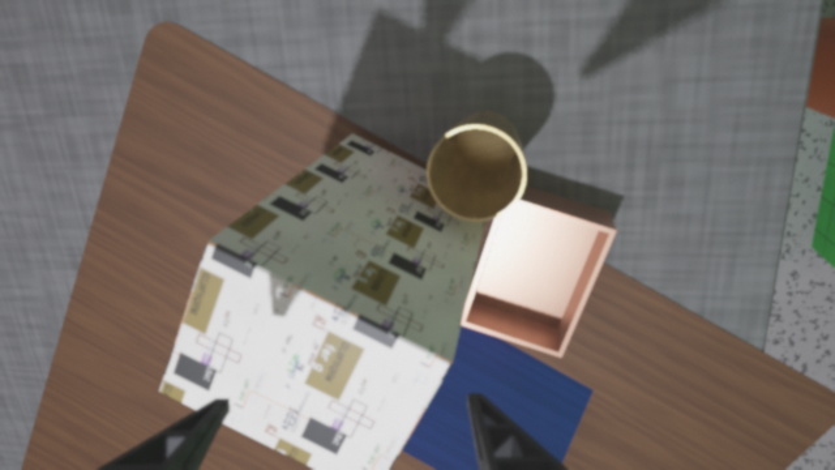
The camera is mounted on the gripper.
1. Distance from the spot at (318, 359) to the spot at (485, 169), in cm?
about 17.5 cm
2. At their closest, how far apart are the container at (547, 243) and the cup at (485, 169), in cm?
about 0.4 cm
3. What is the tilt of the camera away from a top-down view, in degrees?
about 24°
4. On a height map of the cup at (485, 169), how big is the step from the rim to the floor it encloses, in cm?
about 6.5 cm
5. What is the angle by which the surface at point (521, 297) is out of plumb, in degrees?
about 90°
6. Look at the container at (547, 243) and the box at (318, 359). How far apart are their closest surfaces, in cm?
about 0.5 cm
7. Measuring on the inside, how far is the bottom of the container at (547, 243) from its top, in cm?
about 2.7 cm
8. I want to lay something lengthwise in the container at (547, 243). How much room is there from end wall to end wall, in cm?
about 7.8 cm
